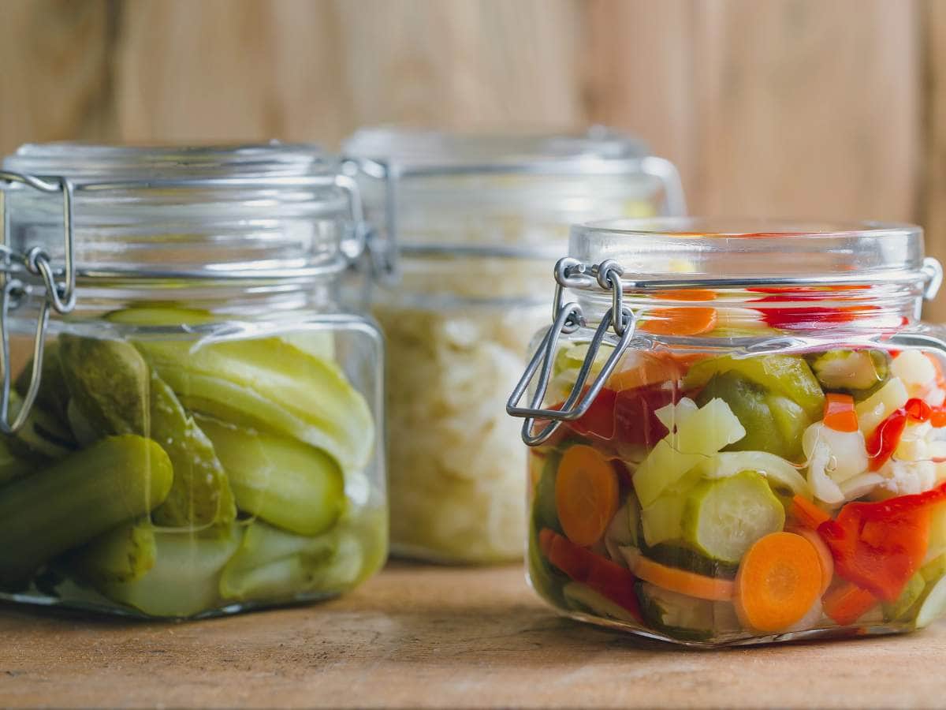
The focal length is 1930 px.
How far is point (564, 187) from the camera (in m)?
0.597
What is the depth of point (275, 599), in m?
0.526
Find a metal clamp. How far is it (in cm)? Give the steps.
Location: (549, 344)
Opposite edges: (530, 444), (610, 260)
Size in the image = sqrt((610 - 530)**2 + (444 - 260)**2) = 201 px
Physical size ~ 5.0 cm
Depth = focal length * physical size / size in the image = 1930 * 5.0 / 201 = 48.0 cm
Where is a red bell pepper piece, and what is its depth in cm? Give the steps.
Location: (625, 416)
Opposite edges: (569, 427), (675, 399)
Size in the image = sqrt((675 - 569)**2 + (427 - 399)**2) = 110 px
Physical size ~ 2.7 cm
Depth = focal length * physical size / size in the image = 1930 * 2.7 / 110 = 47.4 cm
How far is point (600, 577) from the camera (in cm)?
49.0
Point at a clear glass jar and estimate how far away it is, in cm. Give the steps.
Location: (477, 307)
Opposite edges: (420, 557), (515, 136)
Size in the image = sqrt((515 - 420)**2 + (557 - 136)**2) = 432 px
Physical size ~ 13.2 cm
Depth = focal length * physical size / size in the image = 1930 * 13.2 / 432 = 59.0 cm
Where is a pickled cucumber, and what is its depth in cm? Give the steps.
Location: (269, 391)
Opposite edges: (138, 344), (373, 429)
Size in the image = sqrt((373 - 138)**2 + (429 - 344)**2) = 250 px
Physical size ~ 6.7 cm
Depth = focal length * physical size / size in the image = 1930 * 6.7 / 250 = 51.7 cm
